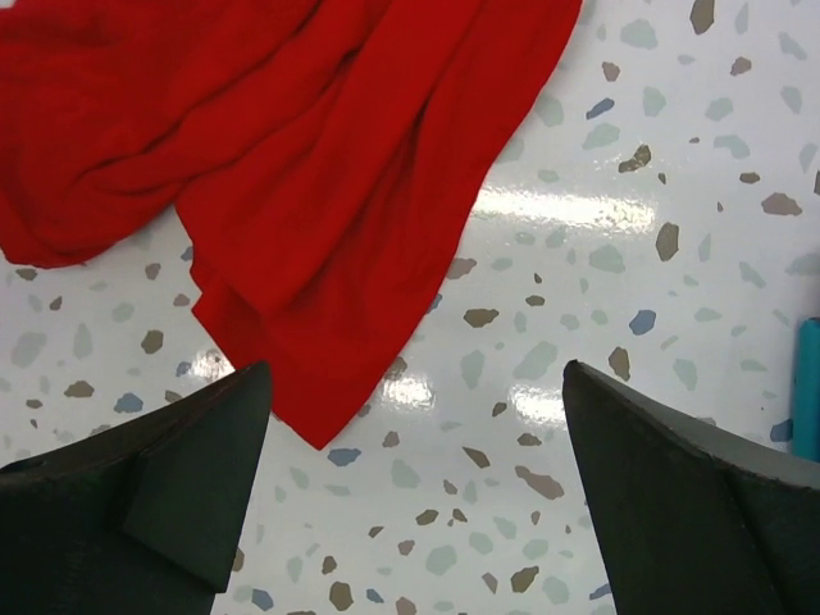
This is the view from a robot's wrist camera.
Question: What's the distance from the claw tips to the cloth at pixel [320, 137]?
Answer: 17.3 centimeters

